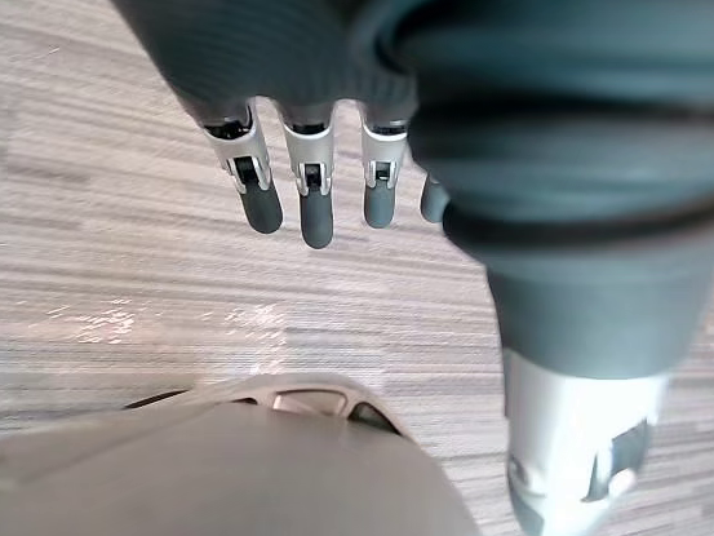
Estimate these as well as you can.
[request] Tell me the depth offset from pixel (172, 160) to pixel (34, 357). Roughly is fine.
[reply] -12 cm
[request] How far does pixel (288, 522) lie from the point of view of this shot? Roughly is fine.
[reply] 14 cm
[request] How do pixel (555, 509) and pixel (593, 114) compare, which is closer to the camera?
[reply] pixel (593, 114)
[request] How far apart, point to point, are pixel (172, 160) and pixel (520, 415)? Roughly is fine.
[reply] 59 cm
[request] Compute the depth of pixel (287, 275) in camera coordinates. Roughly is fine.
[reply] 58 cm
